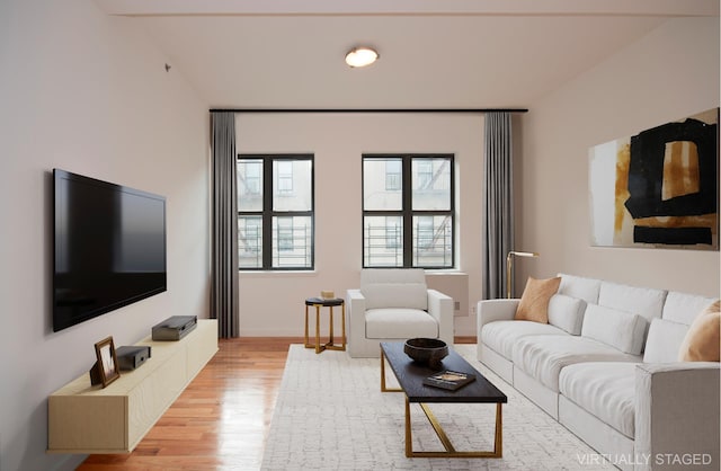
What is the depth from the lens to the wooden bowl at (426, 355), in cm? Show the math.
Opposite edges: (404, 343), (448, 354)
Actual size across the line of sight ≈ 28.9 cm
Apparent size = √((448 − 404)² + (354 − 343)²) = 45 px
Focal length ≈ 470 px
Depth = focal length × actual size ÷ apparent size = 470 × 28.9 ÷ 45 = 301.8 cm
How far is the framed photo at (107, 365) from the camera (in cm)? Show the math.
Opposite edges: (102, 339), (108, 385)
Actual size across the line of sight ≈ 26.2 cm
Apparent size = √((108 − 102)² + (385 − 339)²) = 46 px
Depth = focal length × actual size ÷ apparent size = 470 × 26.2 ÷ 46 = 267.7 cm
